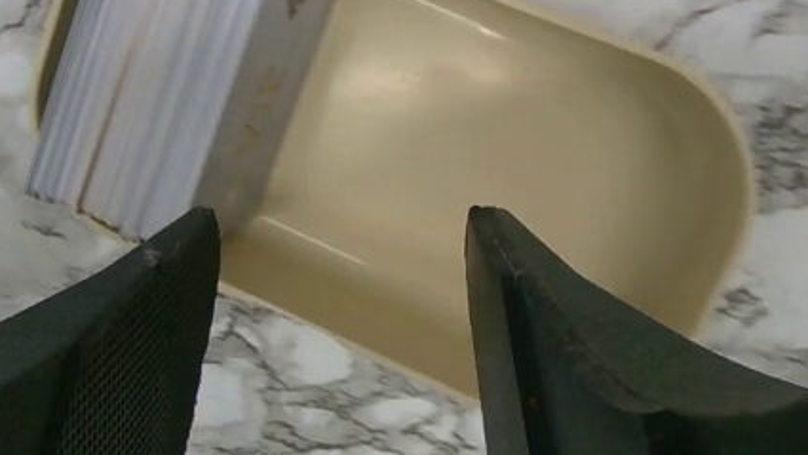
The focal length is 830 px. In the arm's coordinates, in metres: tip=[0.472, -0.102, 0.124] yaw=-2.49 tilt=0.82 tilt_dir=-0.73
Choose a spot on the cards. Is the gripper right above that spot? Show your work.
Cards: at (179, 63)
Spot straight below the gripper: (425, 156)
Error right in the image: about -0.052 m
Error up in the image: about 0.029 m
Image right, in the arm's axes = (cos(yaw), sin(yaw)) = (cos(-2.49), sin(-2.49)) = (-0.795, -0.606)
Image up, in the arm's axes = (-sin(yaw), cos(yaw)) = (0.606, -0.795)
Move = error right * image right + error up * image up = -0.052 * (-0.795, -0.606) + 0.029 * (0.606, -0.795) = (0.059, 0.008) m
New position = tip + move = (0.472, -0.102) + (0.059, 0.008) = (0.531, -0.094) m
Length of the move = sqrt(0.059^2 + 0.008^2) = 0.060 m
Lined up (within 0.02 m)? 0.060 >= 0.02, so no
